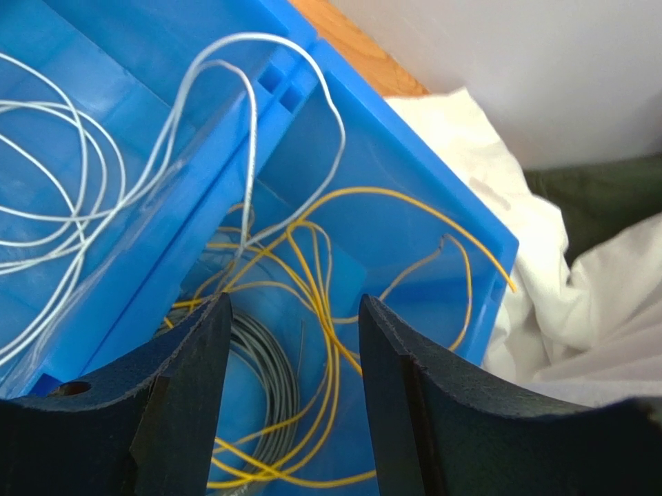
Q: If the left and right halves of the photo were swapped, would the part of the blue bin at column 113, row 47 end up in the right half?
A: Yes
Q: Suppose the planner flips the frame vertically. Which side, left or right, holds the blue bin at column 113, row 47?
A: Left
